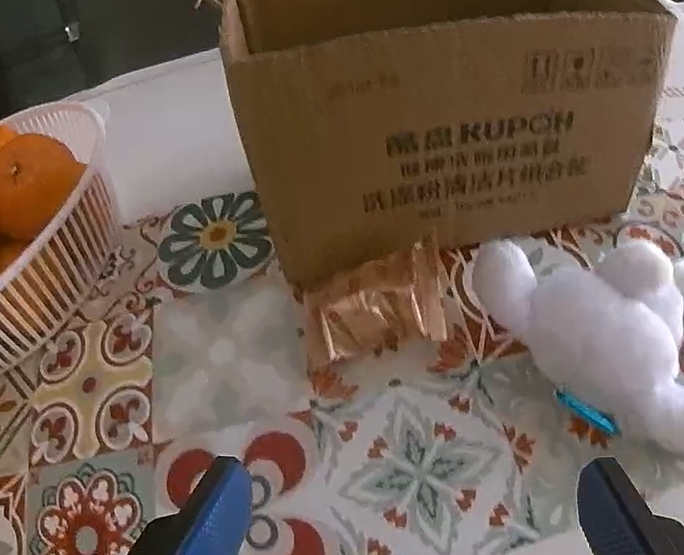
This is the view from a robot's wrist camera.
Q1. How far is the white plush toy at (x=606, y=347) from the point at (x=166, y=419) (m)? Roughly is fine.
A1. 0.23 meters

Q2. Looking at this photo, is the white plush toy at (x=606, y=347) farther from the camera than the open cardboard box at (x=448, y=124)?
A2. no

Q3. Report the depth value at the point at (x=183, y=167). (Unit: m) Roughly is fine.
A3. 0.44 meters

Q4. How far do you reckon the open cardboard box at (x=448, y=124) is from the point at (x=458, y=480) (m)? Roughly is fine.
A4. 0.17 meters

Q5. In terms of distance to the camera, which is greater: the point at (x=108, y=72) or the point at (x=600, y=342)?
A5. the point at (x=108, y=72)

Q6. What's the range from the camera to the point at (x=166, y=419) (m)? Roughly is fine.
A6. 0.29 meters

